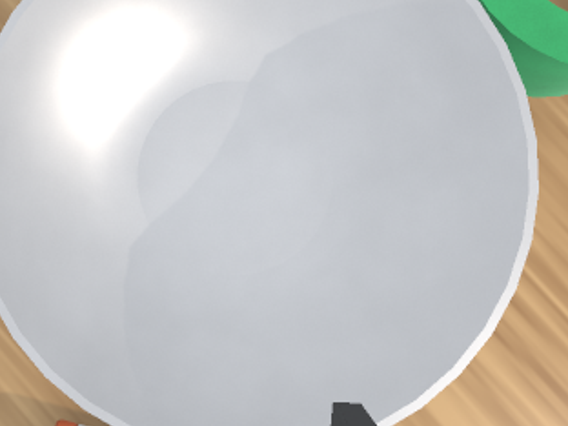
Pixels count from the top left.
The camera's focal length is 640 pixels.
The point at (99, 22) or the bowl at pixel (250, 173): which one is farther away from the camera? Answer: The bowl at pixel (250, 173)
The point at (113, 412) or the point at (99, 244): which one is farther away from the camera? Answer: The point at (99, 244)
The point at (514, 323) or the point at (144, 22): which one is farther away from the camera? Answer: The point at (514, 323)
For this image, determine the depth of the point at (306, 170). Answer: 260 millimeters
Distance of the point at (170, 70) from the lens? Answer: 249 millimeters
